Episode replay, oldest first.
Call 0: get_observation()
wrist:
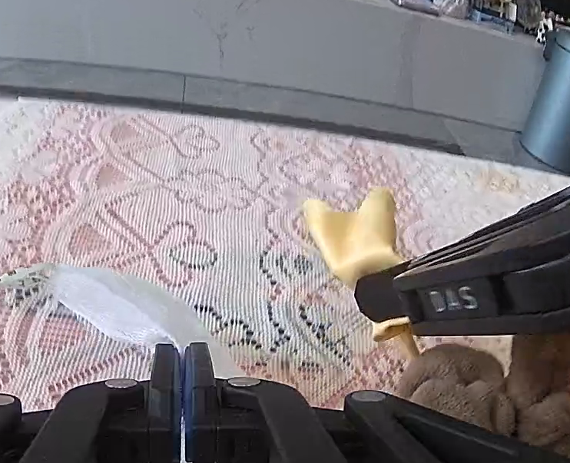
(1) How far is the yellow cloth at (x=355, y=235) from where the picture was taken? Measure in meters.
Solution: 0.24
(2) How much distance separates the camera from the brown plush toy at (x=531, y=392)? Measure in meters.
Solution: 0.21
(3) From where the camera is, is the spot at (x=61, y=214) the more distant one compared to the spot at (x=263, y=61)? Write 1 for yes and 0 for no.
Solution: 0
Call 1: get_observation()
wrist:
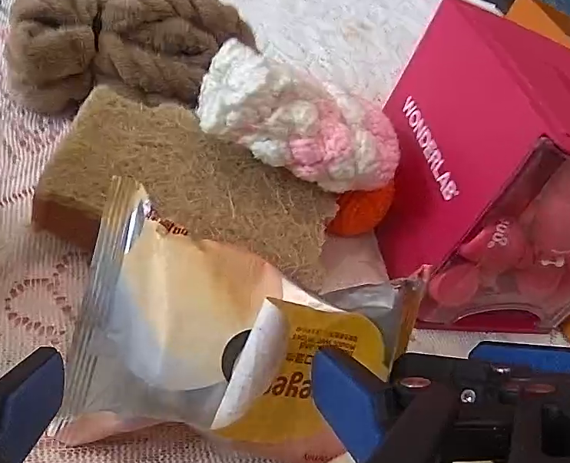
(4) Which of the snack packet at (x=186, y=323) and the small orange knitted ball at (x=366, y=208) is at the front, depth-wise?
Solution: snack packet
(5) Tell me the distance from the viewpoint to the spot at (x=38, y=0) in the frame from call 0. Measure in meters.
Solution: 1.38
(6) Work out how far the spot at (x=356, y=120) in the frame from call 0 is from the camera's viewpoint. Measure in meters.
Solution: 1.56
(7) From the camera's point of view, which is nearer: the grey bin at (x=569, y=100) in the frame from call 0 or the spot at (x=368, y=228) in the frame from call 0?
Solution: spot at (x=368, y=228) in the frame from call 0
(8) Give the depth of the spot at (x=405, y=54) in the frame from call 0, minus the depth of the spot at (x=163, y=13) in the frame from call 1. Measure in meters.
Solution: 1.34
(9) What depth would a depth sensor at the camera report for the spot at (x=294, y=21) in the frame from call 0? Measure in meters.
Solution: 1.51
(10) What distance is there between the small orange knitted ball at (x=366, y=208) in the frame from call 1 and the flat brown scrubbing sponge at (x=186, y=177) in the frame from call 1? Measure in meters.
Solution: 0.09
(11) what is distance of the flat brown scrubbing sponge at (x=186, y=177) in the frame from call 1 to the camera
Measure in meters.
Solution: 0.22
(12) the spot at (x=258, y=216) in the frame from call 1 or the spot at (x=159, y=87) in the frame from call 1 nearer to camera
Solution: spot at (x=258, y=216) in the frame from call 1
